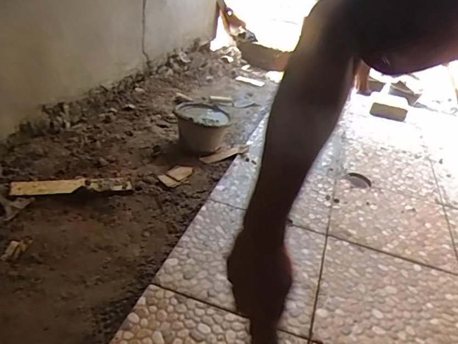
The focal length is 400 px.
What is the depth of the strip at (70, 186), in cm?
131.1
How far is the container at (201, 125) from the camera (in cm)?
170.5
